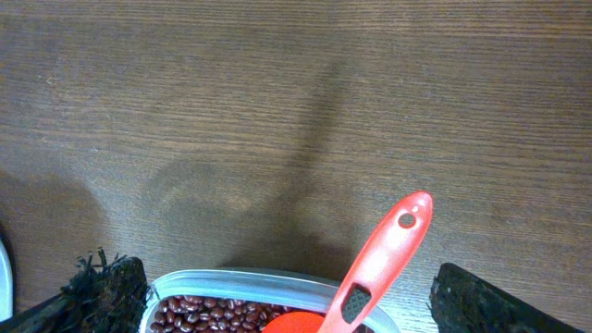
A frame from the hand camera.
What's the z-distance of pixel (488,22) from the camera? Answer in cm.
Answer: Approximately 21.2 cm.
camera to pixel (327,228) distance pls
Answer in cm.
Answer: Approximately 22.5 cm.
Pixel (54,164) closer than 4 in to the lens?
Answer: No.
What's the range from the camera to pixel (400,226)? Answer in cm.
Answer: Approximately 12.9 cm.
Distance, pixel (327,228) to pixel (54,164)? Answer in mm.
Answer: Approximately 231 mm.
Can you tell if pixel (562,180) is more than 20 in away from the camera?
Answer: No.
